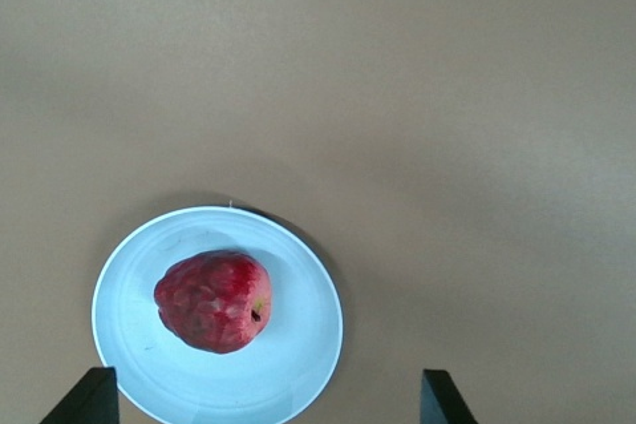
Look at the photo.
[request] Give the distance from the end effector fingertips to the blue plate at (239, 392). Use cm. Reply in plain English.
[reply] It measures 29.6 cm.
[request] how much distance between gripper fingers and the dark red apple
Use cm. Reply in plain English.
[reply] That's about 19.6 cm.
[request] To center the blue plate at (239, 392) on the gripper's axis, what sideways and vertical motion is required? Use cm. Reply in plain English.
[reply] It's 4.3 cm left and 12.2 cm down in the gripper's frame.
